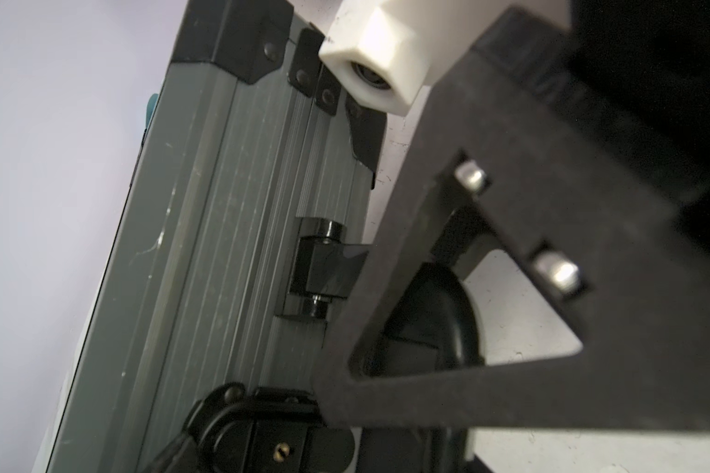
The forward distance from the fingertips along the tool axis to the hinge block at pixel (319,268) is 0.038 m.
Relative to the fingertips, the closer of the black handle at pixel (447,312) and the black latch at pixel (268,449) is the black latch.
I can touch the black corner cap at pixel (235,43) with my fingertips by moving 0.029 m to the left, 0.106 m up and 0.064 m forward.
Measured left/right from the fingertips, the hinge block at pixel (319,268) sits 0.001 m to the left.
